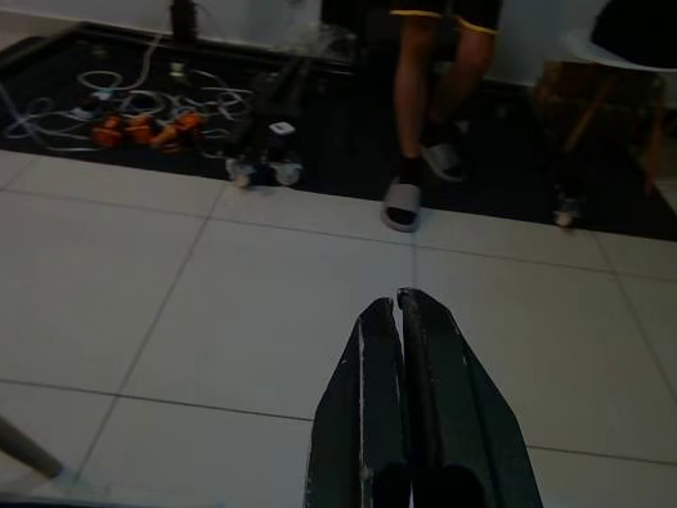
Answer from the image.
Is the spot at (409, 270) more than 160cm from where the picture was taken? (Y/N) N
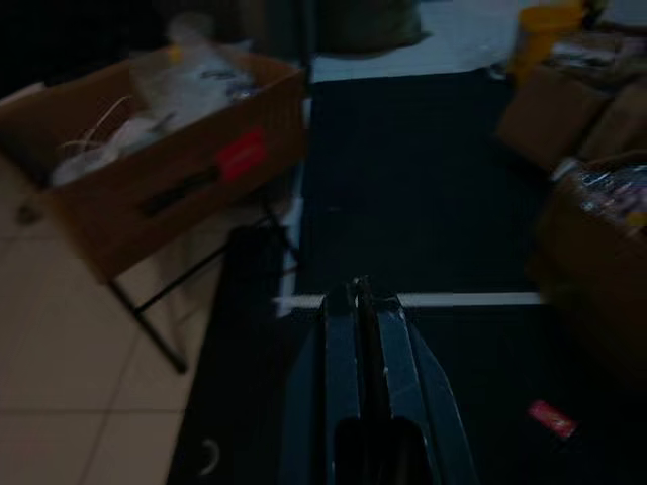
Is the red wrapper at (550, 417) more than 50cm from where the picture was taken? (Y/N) Y
